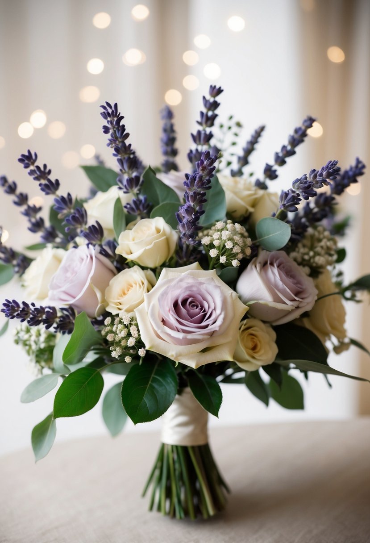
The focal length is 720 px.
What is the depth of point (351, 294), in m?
0.67
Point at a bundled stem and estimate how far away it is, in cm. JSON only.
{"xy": [186, 483], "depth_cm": 61.7}
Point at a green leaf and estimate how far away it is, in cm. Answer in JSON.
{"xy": [149, 390], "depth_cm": 53.7}
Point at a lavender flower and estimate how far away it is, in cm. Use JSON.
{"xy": [168, 140], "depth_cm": 65.4}
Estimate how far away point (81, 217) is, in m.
0.57
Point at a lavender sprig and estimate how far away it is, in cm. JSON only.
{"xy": [195, 198], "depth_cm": 52.6}
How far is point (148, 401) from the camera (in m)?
0.53
